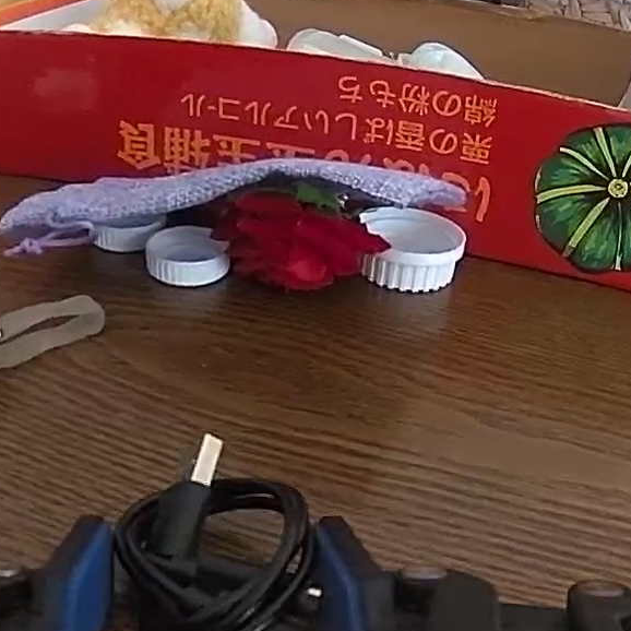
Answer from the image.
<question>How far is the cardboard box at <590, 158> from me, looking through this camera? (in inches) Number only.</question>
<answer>10.5</answer>
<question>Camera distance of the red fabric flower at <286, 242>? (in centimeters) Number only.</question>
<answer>25.7</answer>
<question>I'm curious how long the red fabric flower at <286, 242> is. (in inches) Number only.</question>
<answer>1.9</answer>
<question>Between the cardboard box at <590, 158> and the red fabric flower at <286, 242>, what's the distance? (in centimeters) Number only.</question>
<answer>11.9</answer>
